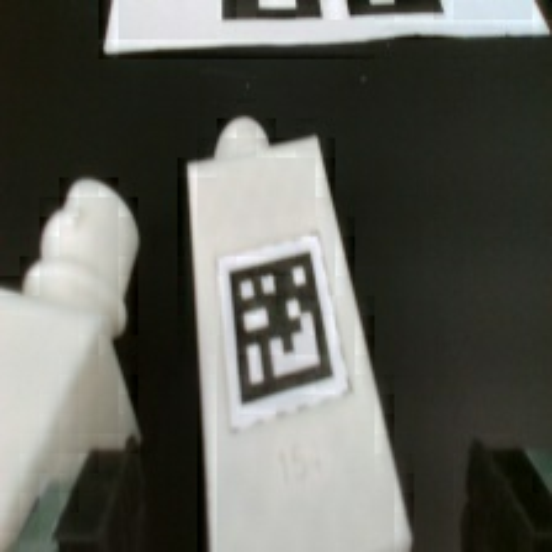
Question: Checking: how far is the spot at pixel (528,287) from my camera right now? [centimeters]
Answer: 13.3

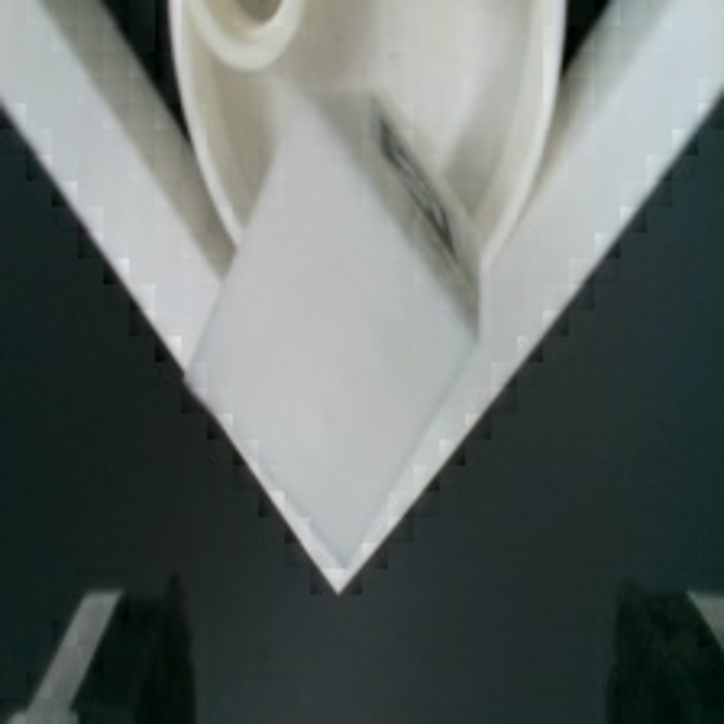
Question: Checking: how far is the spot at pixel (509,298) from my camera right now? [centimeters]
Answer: 14.8

